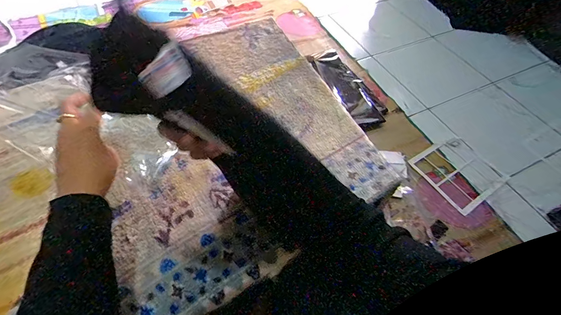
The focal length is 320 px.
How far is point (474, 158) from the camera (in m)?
0.894
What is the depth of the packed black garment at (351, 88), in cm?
108.6
